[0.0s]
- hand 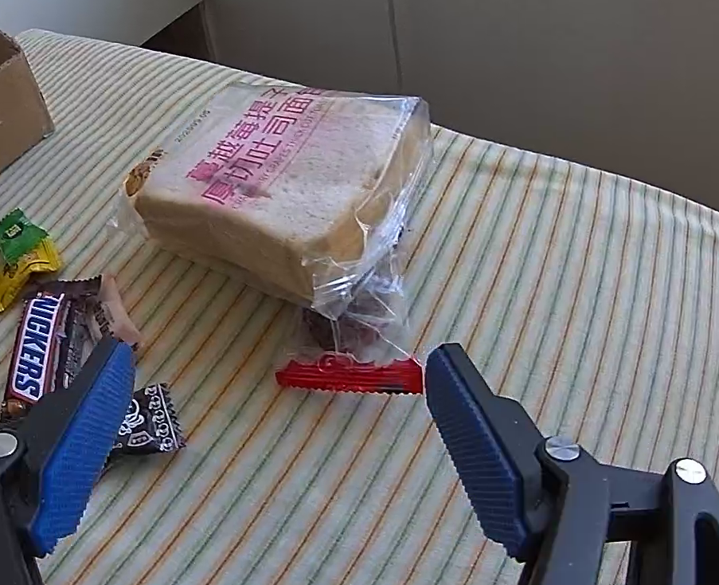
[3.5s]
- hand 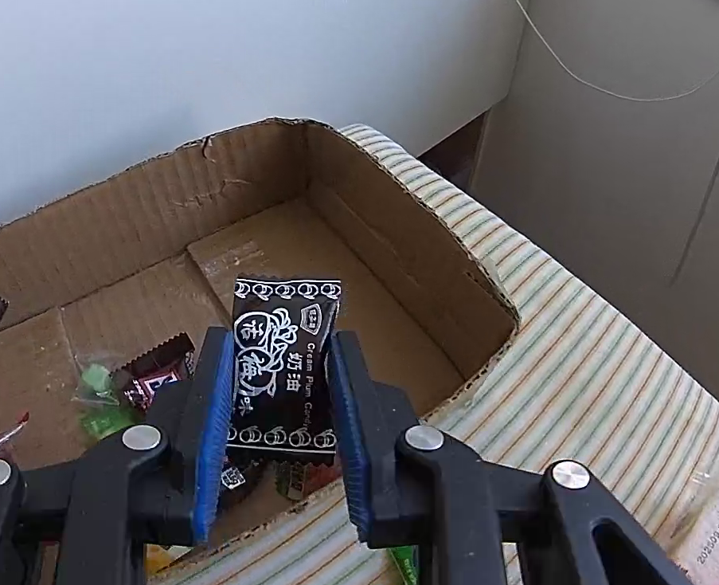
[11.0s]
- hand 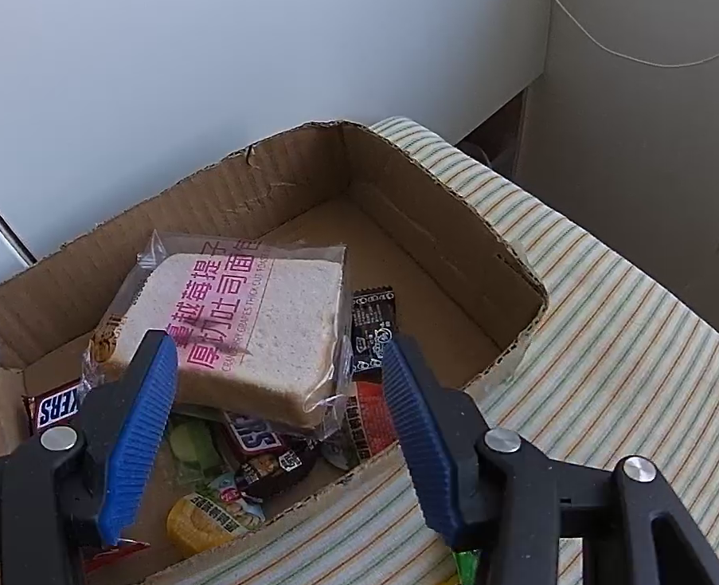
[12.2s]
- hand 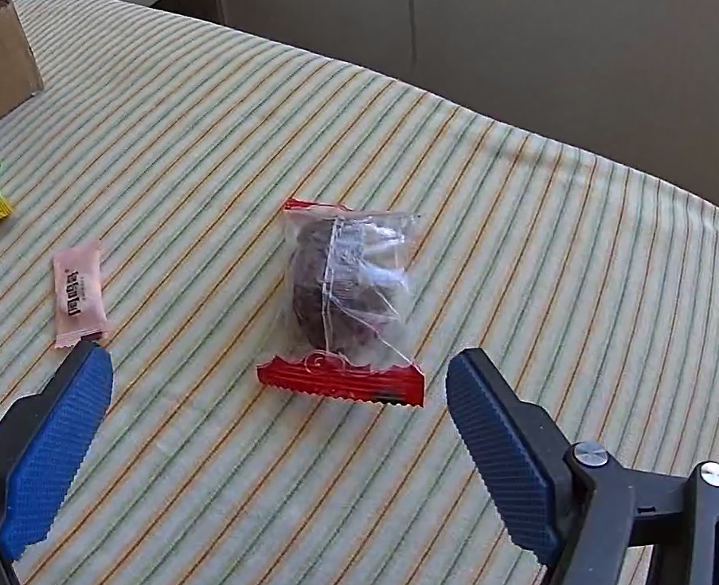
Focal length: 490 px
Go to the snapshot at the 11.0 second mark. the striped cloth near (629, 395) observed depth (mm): 222
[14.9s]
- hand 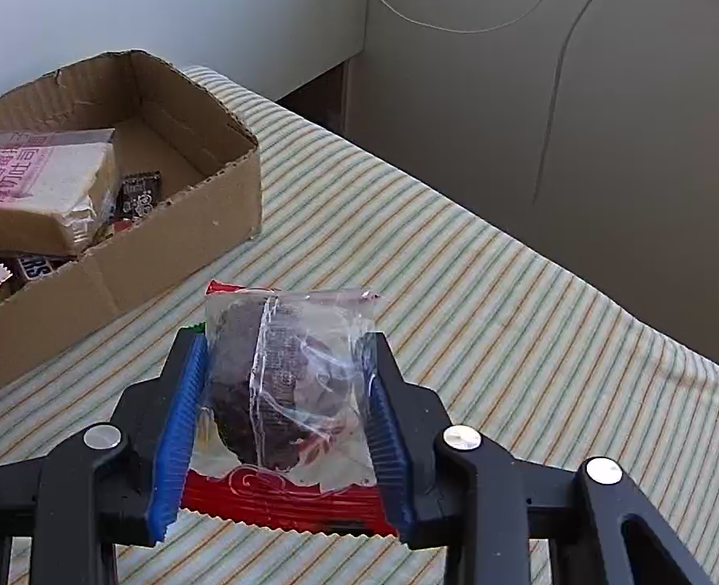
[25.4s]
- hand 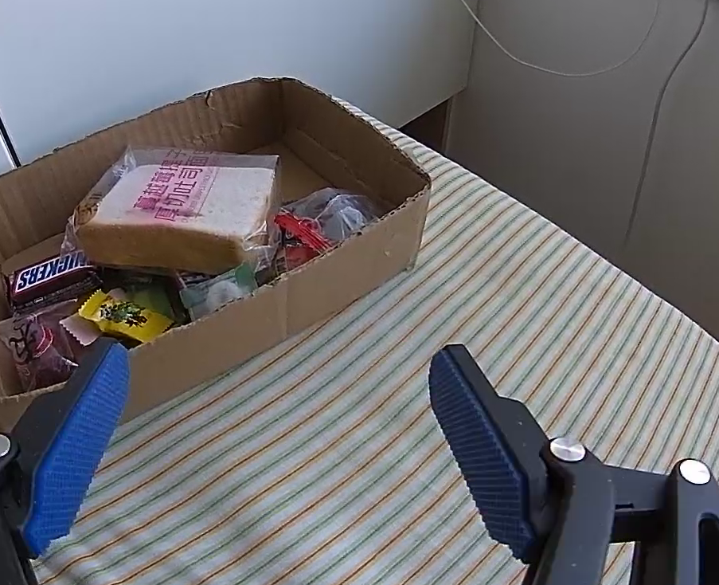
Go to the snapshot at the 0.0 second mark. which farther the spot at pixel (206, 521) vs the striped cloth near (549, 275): striped cloth near (549, 275)
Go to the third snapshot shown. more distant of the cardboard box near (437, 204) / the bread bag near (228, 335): cardboard box
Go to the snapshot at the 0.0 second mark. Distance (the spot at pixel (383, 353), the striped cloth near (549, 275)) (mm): 92
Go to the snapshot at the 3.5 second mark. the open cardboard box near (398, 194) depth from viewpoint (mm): 222
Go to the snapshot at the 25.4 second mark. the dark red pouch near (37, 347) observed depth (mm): 196
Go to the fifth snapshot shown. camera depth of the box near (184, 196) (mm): 205
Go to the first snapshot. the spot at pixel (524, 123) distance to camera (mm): 582
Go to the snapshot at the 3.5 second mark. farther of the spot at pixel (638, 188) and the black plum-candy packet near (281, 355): spot at pixel (638, 188)
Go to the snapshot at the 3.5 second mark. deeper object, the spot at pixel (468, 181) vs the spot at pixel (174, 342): spot at pixel (468, 181)
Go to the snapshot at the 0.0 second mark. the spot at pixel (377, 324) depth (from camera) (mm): 168
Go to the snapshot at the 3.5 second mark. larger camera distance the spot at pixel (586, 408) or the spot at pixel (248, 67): spot at pixel (248, 67)
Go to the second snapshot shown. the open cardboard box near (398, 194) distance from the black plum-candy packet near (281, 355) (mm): 125
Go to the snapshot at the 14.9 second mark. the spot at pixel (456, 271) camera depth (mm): 278
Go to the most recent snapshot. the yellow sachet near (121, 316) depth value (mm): 237
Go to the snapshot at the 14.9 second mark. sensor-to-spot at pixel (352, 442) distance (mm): 100
